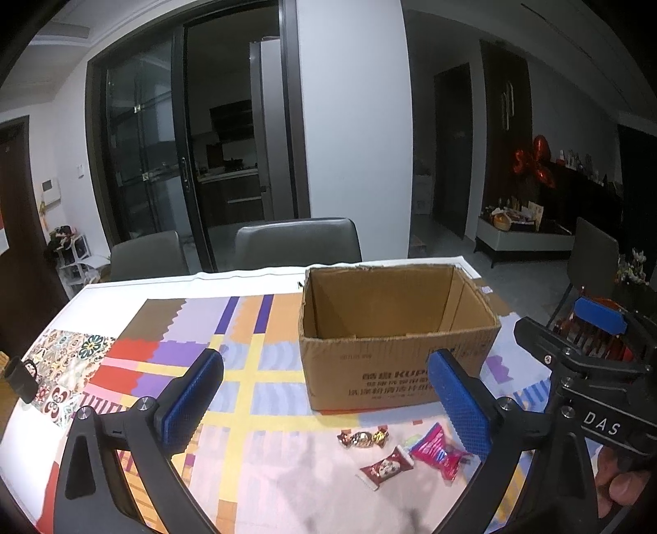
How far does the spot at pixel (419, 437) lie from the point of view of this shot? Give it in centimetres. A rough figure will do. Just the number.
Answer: 26
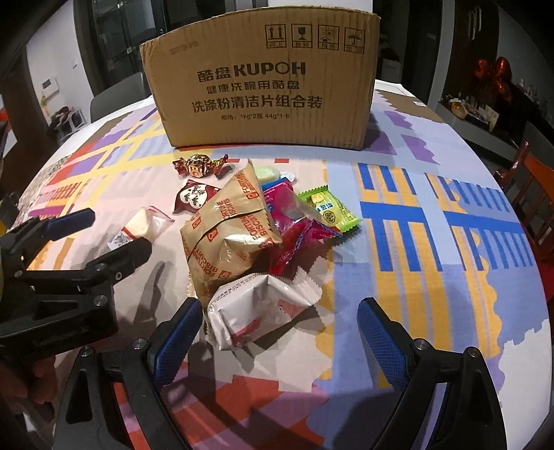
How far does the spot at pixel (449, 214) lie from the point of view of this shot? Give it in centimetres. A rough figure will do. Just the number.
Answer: 15
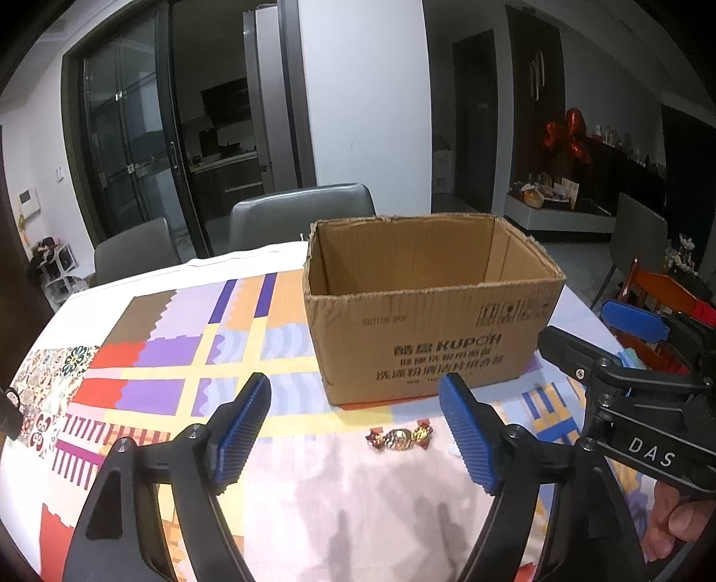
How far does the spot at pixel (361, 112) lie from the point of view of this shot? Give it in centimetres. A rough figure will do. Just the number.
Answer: 105
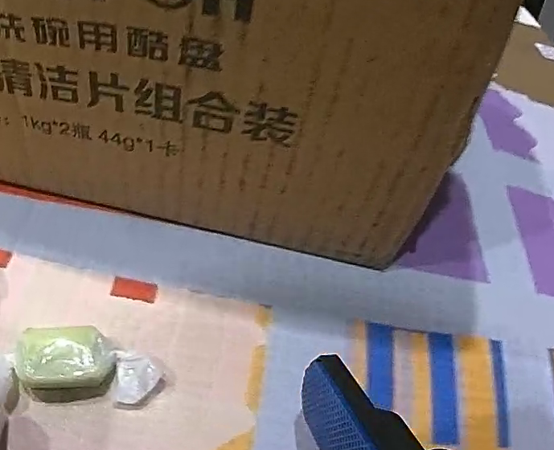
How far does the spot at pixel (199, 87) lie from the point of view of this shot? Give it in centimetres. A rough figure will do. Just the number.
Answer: 12
